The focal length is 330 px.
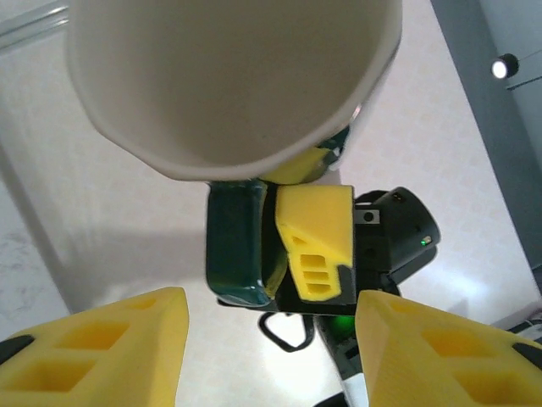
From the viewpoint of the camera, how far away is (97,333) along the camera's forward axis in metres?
0.071

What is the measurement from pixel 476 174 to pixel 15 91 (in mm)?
997

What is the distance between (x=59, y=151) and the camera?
2.201ft

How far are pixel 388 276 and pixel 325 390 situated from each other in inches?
23.39

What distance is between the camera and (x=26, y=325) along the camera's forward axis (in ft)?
1.648

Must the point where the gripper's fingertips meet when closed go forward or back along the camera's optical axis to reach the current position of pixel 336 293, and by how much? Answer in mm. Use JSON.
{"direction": "forward", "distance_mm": 45}

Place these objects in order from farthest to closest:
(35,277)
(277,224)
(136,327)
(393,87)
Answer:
(393,87), (35,277), (277,224), (136,327)

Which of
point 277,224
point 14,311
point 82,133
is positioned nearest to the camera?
point 277,224

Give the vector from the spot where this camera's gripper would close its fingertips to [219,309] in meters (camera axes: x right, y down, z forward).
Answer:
(-0.109, 0.203, 0.619)

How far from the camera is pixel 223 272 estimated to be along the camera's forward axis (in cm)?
8.9

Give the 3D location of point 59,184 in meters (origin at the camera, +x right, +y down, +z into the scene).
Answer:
(-0.431, -0.036, 0.674)

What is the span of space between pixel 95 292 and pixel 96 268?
0.051m

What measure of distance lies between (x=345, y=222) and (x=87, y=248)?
70.2cm

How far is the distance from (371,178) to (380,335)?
686 mm

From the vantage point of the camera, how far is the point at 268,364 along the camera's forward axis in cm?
73.0

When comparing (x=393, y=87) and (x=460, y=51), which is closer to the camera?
(x=393, y=87)

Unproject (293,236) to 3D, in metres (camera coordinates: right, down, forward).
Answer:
(0.008, 0.012, 0.116)

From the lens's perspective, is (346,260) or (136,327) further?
(346,260)

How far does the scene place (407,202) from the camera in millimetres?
258

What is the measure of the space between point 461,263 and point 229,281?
81.5 cm

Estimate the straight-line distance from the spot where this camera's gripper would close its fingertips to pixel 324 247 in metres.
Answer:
0.031

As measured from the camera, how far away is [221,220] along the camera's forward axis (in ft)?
0.309

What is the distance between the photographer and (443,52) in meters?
0.724

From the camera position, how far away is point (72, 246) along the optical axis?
0.683 metres

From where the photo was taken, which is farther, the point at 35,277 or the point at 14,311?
the point at 35,277

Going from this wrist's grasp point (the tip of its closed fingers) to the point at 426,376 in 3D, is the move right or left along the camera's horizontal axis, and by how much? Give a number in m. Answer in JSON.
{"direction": "right", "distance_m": 0.025}

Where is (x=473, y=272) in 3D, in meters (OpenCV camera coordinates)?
(0.471, 0.163, 0.759)
